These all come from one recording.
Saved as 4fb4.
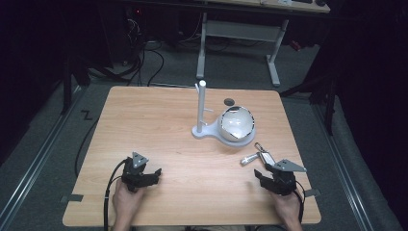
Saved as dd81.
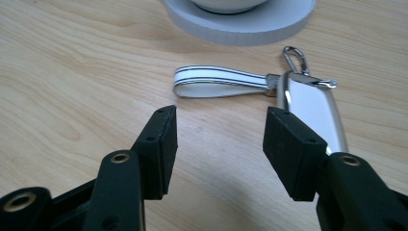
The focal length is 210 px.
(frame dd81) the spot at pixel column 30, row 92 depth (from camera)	0.173 m
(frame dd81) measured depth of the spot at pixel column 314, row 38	0.208 m
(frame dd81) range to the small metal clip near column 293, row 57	0.194 m
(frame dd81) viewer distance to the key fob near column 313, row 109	0.140 m
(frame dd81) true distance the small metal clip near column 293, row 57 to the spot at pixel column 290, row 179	0.147 m
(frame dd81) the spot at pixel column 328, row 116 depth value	0.137 m
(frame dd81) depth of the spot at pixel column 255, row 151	0.142 m
